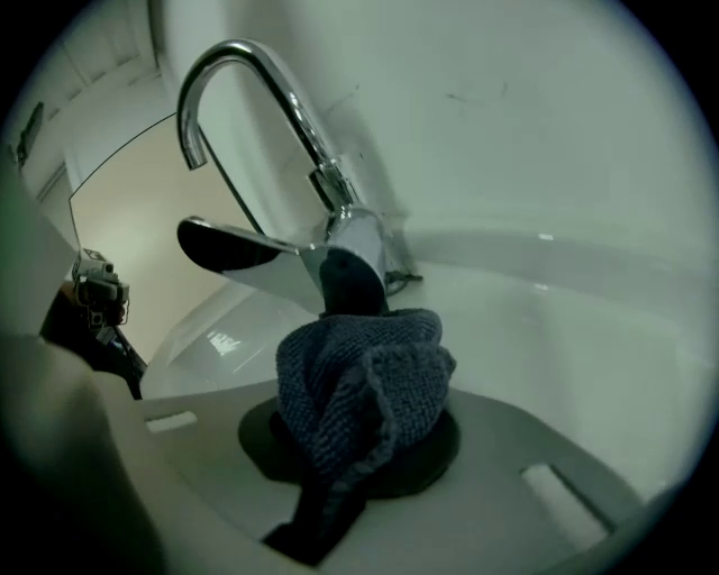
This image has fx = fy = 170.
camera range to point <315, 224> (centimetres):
31.5
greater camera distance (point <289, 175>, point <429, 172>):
point <289, 175>
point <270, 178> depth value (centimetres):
31.6
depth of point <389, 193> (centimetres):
15.4
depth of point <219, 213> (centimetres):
62.9
